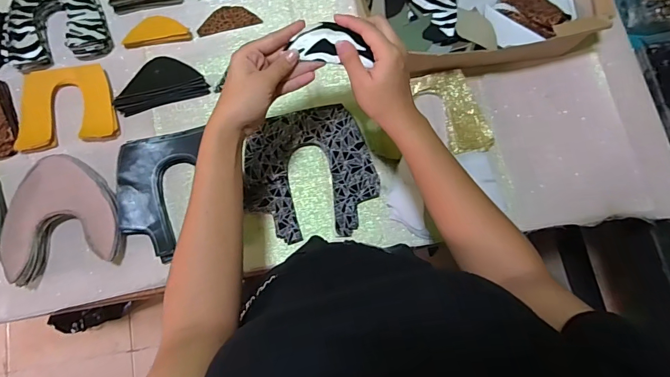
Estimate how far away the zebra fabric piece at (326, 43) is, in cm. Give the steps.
Edges: (287, 47), (373, 56)
True span ≈ 9.3 cm
Span in pixels = sqrt((373 - 287)^2 + (56 - 47)^2) = 86 px
Focal length ≈ 400 px
Depth = focal length * true span / span in pixels = 400 * 9.3 / 86 = 43.3 cm
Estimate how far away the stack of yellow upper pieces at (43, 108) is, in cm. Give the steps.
Edges: (19, 121), (119, 121)
True span ≈ 16.0 cm
Span in pixels = 119 - 19 = 100 px
Depth = focal length * true span / span in pixels = 400 * 16.0 / 100 = 64.0 cm
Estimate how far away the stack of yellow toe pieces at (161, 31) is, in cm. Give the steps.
Edges: (122, 41), (191, 32)
True span ≈ 11.6 cm
Span in pixels = sqrt((191 - 122)^2 + (41 - 32)^2) = 70 px
Depth = focal length * true span / span in pixels = 400 * 11.6 / 70 = 66.3 cm
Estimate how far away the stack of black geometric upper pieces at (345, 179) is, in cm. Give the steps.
Edges: (300, 111), (300, 241)
True span ≈ 19.5 cm
Span in pixels = 241 - 111 = 130 px
Depth = focal length * true span / span in pixels = 400 * 19.5 / 130 = 60.0 cm
